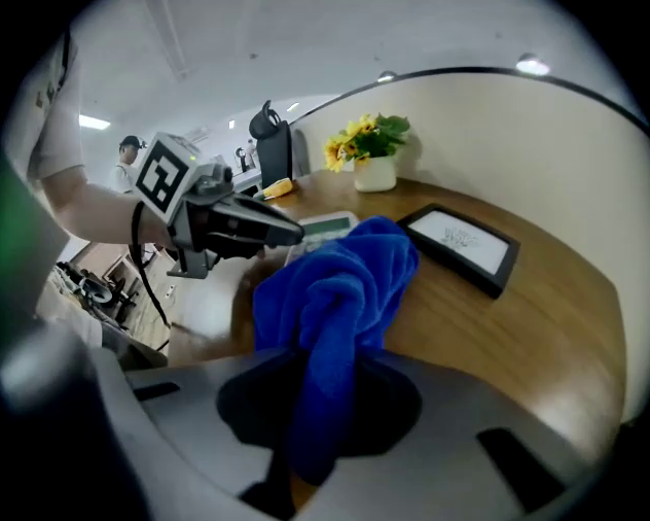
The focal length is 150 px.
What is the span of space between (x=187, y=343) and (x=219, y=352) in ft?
0.219

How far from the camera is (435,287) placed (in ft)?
0.452

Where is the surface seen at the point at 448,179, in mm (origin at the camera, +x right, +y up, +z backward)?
(286, 188, -281)

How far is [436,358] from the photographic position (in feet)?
0.307

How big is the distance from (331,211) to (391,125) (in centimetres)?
23.4

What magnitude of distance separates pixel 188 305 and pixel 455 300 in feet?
1.182

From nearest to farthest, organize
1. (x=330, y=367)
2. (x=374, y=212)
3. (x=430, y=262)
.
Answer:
(x=330, y=367)
(x=430, y=262)
(x=374, y=212)

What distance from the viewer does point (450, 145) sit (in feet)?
0.772

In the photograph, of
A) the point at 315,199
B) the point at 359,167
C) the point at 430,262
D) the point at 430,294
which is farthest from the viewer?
the point at 315,199

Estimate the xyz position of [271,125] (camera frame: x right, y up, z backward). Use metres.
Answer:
(-0.285, 0.718, -0.650)

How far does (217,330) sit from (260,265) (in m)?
0.109

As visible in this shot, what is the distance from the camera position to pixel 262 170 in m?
1.011

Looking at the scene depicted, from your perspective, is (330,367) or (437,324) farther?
(437,324)

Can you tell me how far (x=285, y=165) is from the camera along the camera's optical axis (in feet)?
2.401

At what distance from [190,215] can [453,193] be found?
1.520ft

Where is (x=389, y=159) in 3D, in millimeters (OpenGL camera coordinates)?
(144, 228, -299)

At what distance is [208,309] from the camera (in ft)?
0.607

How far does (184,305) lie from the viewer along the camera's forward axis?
0.204m

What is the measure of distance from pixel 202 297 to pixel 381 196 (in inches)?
15.61

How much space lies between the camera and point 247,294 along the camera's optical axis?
0.188 meters

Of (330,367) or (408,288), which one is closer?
(330,367)

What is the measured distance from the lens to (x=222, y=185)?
0.153 metres
